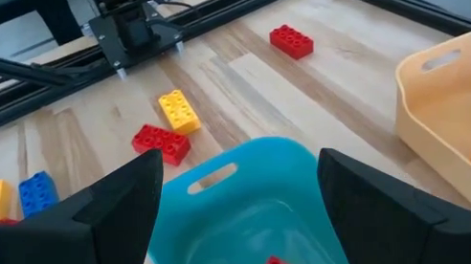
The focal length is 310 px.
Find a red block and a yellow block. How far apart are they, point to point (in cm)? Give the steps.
Red block: pixel (152, 138), depth ≈ 36.5 cm
Yellow block: pixel (180, 113), depth ≈ 38.8 cm
Difference in the image plane ≈ 4.2 cm
Depth difference = 38.8 - 36.5 = 2.3 cm
Distance = sqrt(difference in the image plane^2 + depth difference^2) = sqrt(4.2^2 + 2.3^2) = 4.8 cm
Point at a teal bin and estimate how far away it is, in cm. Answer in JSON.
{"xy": [254, 218], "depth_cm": 28.7}
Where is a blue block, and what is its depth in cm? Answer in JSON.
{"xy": [37, 188], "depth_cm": 33.9}
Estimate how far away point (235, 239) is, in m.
0.278
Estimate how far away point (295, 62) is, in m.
0.447
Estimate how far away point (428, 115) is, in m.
0.334
